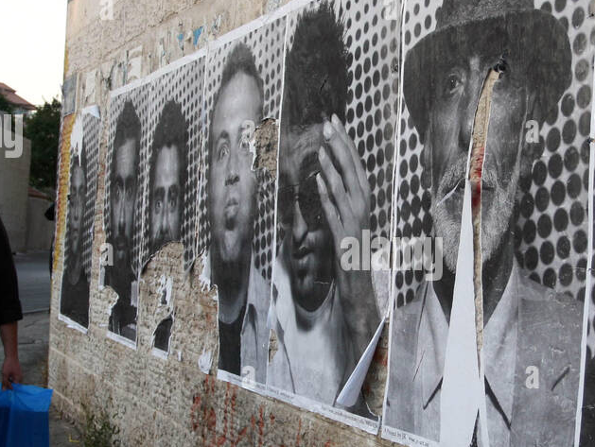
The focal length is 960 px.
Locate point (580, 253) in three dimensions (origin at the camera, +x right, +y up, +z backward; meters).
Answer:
(0.75, -0.08, -2.47)

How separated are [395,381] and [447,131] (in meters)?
0.88

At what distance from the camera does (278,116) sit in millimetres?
4377

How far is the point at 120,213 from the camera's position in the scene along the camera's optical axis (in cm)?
685

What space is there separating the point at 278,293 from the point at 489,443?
1.66 m

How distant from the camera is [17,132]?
25.8 feet

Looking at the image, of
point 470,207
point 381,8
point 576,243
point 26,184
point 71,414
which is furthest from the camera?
point 26,184

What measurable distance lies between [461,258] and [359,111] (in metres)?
0.90

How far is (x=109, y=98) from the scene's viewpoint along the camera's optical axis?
7.30 meters

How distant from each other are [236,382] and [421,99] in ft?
6.31

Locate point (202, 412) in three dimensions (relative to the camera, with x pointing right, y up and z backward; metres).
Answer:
(-0.49, -0.99, -5.02)

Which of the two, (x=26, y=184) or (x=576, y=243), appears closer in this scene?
(x=576, y=243)

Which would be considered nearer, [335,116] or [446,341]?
[446,341]

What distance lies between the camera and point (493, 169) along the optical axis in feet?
9.47

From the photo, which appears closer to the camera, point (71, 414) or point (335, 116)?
point (335, 116)

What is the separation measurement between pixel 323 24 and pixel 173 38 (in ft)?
6.87

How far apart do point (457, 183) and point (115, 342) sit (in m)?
4.14

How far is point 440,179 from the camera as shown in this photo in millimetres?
3150

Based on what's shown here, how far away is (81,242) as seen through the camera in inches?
315

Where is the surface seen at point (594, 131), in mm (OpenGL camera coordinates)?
(773, 240, -2457)

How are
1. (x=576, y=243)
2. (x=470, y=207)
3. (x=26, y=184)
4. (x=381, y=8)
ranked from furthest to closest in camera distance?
1. (x=26, y=184)
2. (x=381, y=8)
3. (x=470, y=207)
4. (x=576, y=243)

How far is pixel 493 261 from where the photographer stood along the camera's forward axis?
9.33 feet

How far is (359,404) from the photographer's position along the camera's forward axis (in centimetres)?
353
